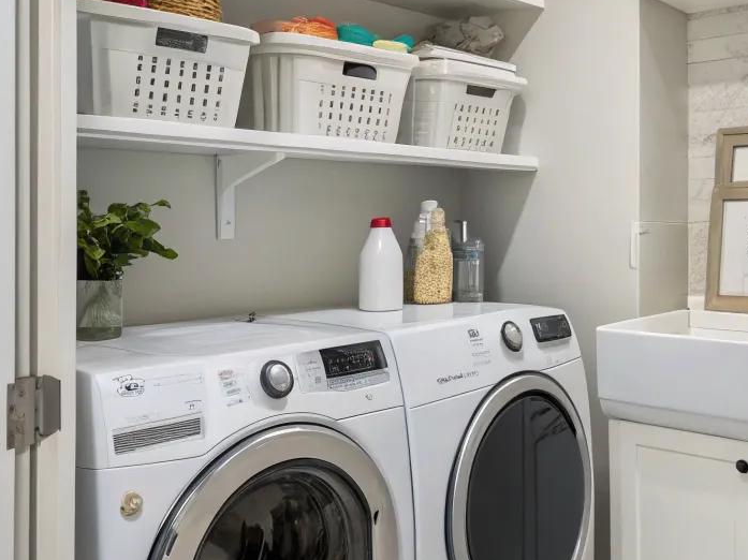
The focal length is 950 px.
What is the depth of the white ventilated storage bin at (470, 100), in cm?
269.3
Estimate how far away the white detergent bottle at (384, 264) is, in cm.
243.6
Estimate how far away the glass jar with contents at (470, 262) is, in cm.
283.2
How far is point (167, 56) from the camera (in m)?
1.91
